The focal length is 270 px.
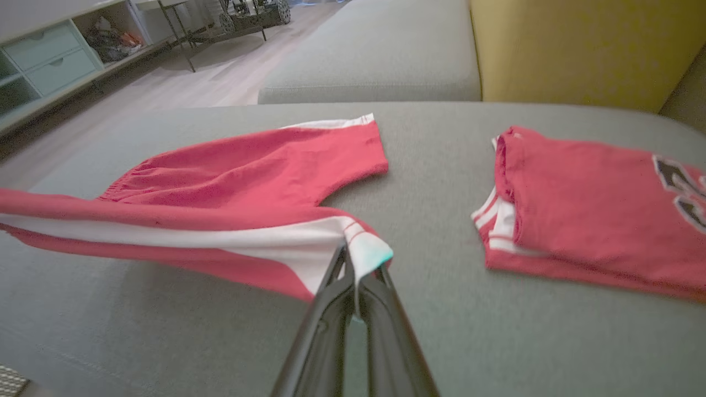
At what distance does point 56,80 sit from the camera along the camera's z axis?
1.67 m

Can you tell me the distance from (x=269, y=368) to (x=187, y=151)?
0.27m

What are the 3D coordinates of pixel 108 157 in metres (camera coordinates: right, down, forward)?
(-0.418, -0.071, 0.457)

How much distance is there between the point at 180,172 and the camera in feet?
1.00

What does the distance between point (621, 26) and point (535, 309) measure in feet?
1.63

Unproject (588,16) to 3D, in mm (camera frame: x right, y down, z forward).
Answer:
(370, -289, 413)

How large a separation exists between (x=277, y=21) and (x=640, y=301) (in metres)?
3.29

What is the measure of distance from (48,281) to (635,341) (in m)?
0.57

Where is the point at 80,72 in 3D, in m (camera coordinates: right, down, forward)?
(-1.876, -0.872, 1.794)

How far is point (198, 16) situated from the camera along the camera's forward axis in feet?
9.59

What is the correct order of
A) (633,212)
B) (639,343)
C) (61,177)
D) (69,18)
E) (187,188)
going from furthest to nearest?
(69,18) > (61,177) > (187,188) > (633,212) > (639,343)

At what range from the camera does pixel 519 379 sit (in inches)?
7.24

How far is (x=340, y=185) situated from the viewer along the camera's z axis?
0.31 m

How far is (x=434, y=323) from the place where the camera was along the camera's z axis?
0.21m

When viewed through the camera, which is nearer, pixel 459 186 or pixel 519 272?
pixel 519 272

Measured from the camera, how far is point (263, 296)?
0.25 m

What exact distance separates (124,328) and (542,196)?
1.348ft

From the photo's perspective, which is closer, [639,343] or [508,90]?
[639,343]

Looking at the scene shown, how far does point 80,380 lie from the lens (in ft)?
0.81

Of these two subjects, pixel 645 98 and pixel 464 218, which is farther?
pixel 645 98

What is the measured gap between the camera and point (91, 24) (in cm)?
196.9

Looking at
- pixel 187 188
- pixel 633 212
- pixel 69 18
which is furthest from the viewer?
pixel 69 18

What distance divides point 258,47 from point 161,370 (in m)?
2.60
